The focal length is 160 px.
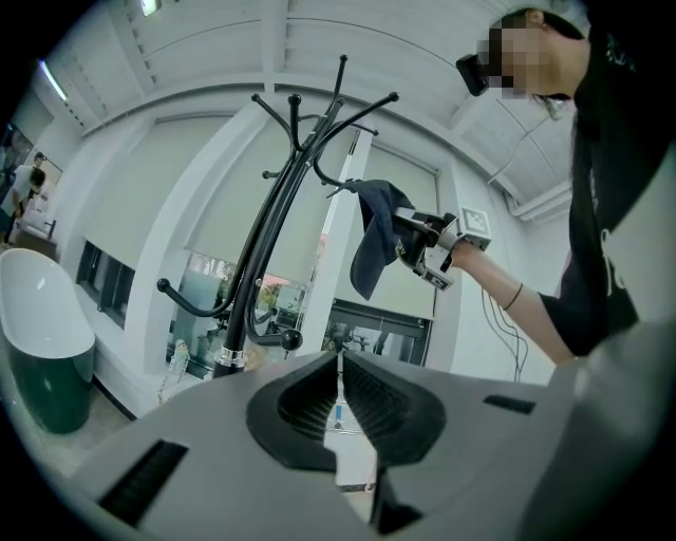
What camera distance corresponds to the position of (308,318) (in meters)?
0.65

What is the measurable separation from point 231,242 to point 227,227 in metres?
0.10

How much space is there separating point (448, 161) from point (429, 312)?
1.39 m

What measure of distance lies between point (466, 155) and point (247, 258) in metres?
2.11

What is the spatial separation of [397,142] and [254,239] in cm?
157.1

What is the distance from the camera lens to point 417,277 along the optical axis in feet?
3.36

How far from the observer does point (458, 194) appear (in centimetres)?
103.9

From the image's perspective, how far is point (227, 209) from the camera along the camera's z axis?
80.4 cm

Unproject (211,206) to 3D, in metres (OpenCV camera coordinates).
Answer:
(-0.787, -0.398, 0.788)

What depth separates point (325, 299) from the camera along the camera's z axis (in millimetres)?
678

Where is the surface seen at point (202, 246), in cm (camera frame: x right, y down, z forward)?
(-78.0, -13.9, 73.7)

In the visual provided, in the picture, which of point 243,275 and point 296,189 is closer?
point 243,275

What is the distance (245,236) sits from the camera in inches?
31.29

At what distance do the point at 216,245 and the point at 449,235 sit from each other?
3.343 feet

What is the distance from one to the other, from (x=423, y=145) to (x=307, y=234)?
1.33 m

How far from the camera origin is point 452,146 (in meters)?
1.15

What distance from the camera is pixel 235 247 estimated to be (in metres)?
0.77

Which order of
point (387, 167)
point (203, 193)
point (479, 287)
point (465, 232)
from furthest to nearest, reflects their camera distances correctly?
1. point (387, 167)
2. point (479, 287)
3. point (203, 193)
4. point (465, 232)

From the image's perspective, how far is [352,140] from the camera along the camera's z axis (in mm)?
1097

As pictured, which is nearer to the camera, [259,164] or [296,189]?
[296,189]

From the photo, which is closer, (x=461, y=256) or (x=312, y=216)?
(x=461, y=256)

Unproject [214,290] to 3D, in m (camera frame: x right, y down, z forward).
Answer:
(-0.839, 0.128, 0.911)

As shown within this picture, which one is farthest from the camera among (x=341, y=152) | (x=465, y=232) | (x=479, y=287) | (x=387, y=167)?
(x=387, y=167)
